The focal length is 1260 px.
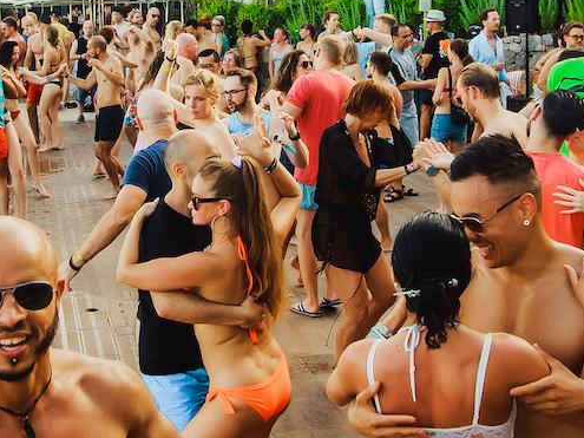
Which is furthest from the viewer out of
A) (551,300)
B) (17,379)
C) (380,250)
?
(380,250)

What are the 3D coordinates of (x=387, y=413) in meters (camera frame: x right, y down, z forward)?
(0.19, 0.40, 2.56)

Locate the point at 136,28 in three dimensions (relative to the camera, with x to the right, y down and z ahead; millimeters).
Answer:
(-1955, -2373, 15775)

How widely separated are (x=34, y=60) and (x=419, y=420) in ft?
53.2

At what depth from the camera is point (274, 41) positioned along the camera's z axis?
1498cm

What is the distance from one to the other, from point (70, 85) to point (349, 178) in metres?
14.8

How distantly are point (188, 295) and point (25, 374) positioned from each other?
1512 mm

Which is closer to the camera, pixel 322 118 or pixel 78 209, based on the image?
pixel 322 118

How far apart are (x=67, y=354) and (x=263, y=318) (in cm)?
124

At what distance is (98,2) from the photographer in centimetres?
3306

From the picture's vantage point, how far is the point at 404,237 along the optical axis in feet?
8.45

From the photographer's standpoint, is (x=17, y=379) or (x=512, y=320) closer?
(x=17, y=379)

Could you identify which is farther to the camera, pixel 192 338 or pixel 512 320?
pixel 192 338

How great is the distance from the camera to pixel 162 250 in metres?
4.28

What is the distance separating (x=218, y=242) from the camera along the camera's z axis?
3.83 metres

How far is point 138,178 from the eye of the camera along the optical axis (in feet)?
16.5

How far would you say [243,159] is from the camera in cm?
388

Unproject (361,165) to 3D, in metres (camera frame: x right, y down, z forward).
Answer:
(0.34, -0.26, 6.13)

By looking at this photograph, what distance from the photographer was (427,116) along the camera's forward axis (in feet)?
43.1

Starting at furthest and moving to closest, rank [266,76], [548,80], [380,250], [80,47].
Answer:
[80,47], [266,76], [548,80], [380,250]

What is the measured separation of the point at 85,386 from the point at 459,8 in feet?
64.9

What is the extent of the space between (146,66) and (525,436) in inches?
422

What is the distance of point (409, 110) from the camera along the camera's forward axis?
11.3 meters
